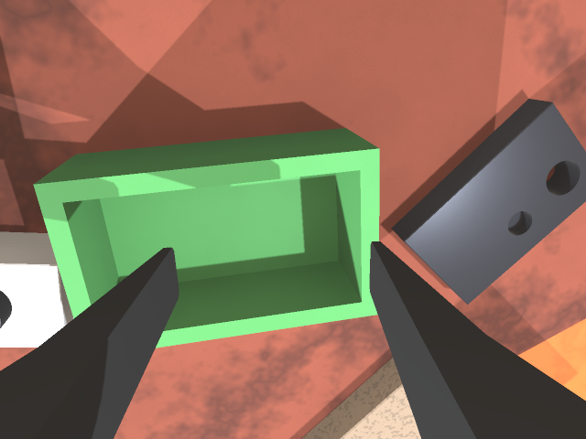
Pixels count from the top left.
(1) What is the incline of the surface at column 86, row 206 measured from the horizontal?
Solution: Approx. 90°
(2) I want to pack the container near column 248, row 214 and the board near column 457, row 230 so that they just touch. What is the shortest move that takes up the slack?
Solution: Approx. 1.0in
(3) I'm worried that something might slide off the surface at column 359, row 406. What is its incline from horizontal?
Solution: Approx. 90°
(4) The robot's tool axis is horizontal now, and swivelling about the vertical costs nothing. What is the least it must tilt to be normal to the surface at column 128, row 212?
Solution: Approx. 90°
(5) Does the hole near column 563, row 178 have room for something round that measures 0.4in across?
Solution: Yes
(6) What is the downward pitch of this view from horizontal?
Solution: Approx. 67°
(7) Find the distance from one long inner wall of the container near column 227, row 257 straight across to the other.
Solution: Approx. 2.5in
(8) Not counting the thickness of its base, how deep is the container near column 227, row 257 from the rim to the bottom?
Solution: Approx. 1.7in
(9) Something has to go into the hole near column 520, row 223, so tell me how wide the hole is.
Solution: Approx. 0.6in
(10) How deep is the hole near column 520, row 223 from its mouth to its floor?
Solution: Approx. 0.3in
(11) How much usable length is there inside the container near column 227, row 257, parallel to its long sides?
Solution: Approx. 4.6in
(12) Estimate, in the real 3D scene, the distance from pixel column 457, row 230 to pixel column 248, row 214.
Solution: Approx. 4.4in
